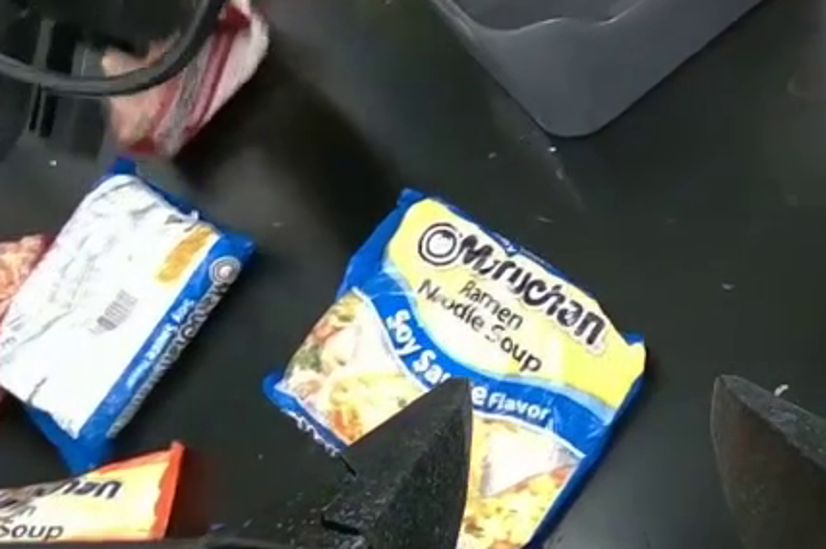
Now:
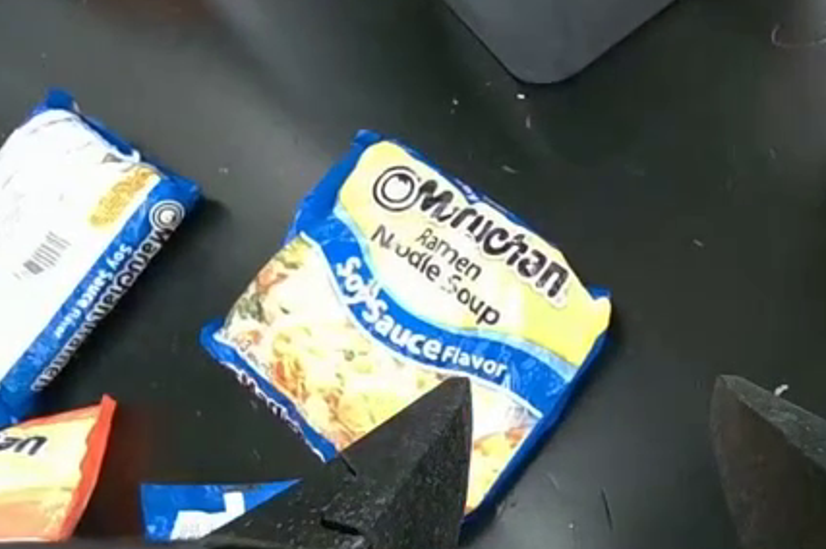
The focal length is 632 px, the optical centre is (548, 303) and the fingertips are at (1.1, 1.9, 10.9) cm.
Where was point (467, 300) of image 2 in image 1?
[510, 349]
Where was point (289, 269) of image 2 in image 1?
[343, 322]
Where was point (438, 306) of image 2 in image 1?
[483, 355]
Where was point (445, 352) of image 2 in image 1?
[491, 398]
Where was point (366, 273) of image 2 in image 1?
[415, 325]
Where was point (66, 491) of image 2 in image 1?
[142, 532]
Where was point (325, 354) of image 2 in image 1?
[380, 403]
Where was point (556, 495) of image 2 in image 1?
[599, 533]
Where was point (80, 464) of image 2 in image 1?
[154, 507]
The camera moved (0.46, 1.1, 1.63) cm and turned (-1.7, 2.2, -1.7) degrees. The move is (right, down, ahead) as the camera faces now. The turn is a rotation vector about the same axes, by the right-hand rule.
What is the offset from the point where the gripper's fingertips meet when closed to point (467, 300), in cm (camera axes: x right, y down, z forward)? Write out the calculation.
In image 1: (510, 349)
Lens distortion: small
Corrected for the turn = (510, 349) rotated by (1.7, -2.2, 1.7) degrees = (485, 329)
Disparity in y = 329 - 300 = 29 px
Pixels from centre = 329 - 303 = 26 px
Depth = (focal length * move down - pixels from centre * move ahead) / disparity = (632 * 1.1 - 26 * 1.63) / 29 = (695.2 - 42.38) / 29 = 652.82 / 29 = 22.5 cm
Right of the camera = (x - centre x) * depth / focal length = (467 - 548) * 22.5 / 632 = -2.9 cm
Down from the camera = (y - centre y) * depth / focal length = (300 - 303) * 22.5 / 632 = -0.1 cm
Offset = (right, down, depth) - fingertips = (-2.9, -0.1, 22.5) - (1.1, 1.9, 10.9) = (-4.0, -2.0, 11.6) cm
Would closing now pinch that exact spot? no
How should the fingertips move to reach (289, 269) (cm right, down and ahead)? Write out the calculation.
In image 1: (343, 322)
Lens distortion: small
Corrected for the turn = (343, 322) rotated by (1.7, -2.2, 1.7) degrees = (316, 297)
Disparity in y = 297 - 269 = 28 px
Pixels from centre = 297 - 303 = -6 px
Depth = (focal length * move down - pixels from centre * move ahead) / disparity = (632 * 1.1 - (-6) * 1.63) / 28 = (695.2 - (-9.78)) / 28 = 704.98 / 28 = 25.2 cm
Right of the camera = (x - centre x) * depth / focal length = (289 - 548) * 25.2 / 632 = -10.3 cm
Down from the camera = (y - centre y) * depth / focal length = (269 - 303) * 25.2 / 632 = -1.4 cm
Offset = (right, down, depth) - fingertips = (-10.3, -1.4, 25.2) - (1.1, 1.9, 10.9) = (-11.4, -3.3, 14.3) cm
Would closing now pinch that exact spot? no
